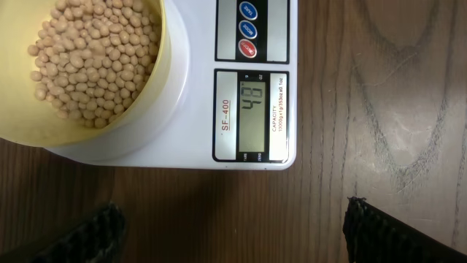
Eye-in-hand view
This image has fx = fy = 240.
The end effector reaches the display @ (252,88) with its fingertips after moving 1 cm to the right, 2 cm up and 10 cm forward.
With respect to the fingers, the scale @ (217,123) is located on the left.
Relative to the camera, the scale sits at a depth of 17 cm.
